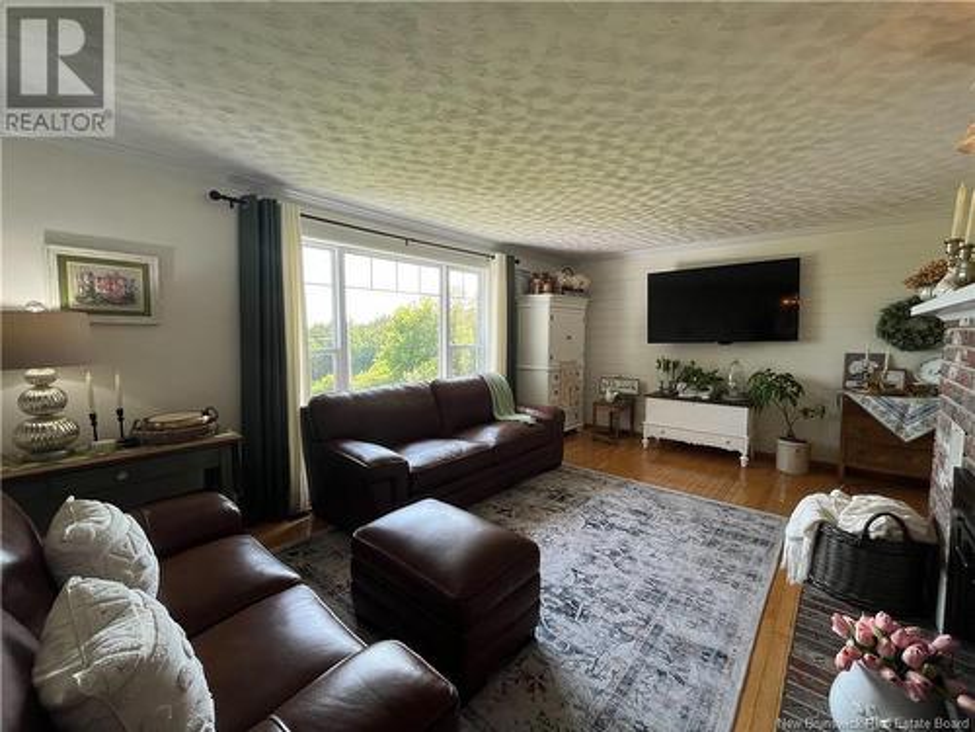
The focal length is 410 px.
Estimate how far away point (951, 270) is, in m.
1.833
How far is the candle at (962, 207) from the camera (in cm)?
173.3
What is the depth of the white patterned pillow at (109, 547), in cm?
118.4
